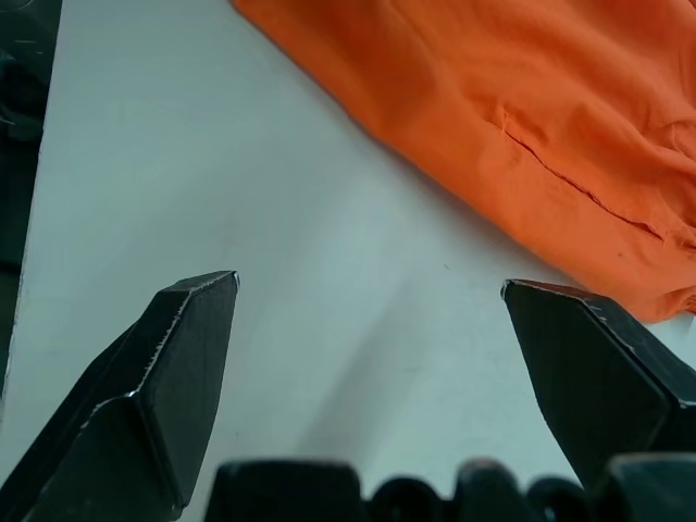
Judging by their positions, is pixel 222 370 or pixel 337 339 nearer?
pixel 222 370

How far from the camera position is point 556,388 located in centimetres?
7.8

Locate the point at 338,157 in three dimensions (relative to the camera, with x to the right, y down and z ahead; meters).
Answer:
(-0.002, -0.038, 0.161)

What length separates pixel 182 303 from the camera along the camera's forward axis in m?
0.071

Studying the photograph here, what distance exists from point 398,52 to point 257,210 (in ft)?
0.250

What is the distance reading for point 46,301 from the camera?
11.7cm

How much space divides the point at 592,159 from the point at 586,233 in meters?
0.034

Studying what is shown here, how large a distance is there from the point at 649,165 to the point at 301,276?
0.548 ft

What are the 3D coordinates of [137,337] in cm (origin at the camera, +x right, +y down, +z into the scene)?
(-3.1, 1.2, 6.5)

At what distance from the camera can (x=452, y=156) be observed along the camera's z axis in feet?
0.538

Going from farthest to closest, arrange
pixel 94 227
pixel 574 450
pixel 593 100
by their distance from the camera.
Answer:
1. pixel 593 100
2. pixel 94 227
3. pixel 574 450

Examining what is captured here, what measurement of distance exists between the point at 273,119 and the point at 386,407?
112 millimetres

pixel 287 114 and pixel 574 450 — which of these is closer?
pixel 574 450

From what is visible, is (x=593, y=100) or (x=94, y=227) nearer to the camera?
(x=94, y=227)

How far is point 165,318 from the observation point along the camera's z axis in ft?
0.224

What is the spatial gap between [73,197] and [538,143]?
0.550 ft

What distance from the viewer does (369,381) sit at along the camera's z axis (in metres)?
0.155

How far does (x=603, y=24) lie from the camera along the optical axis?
193 mm

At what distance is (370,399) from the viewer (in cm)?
15.4

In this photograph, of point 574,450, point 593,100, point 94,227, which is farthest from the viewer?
point 593,100

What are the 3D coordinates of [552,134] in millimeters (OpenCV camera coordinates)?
(86, -51, 175)

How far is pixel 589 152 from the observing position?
0.604 ft
